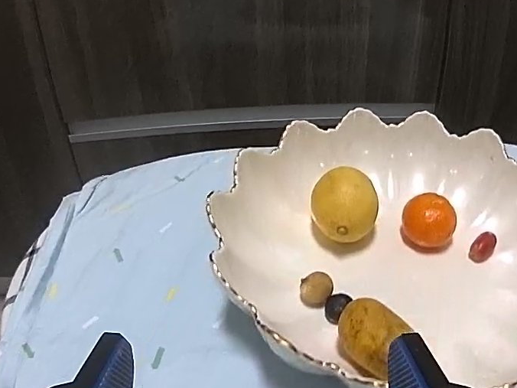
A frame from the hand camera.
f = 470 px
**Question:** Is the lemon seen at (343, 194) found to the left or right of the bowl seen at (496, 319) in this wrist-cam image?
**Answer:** left

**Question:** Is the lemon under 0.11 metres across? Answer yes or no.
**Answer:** yes

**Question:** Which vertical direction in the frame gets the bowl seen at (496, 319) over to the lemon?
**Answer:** up

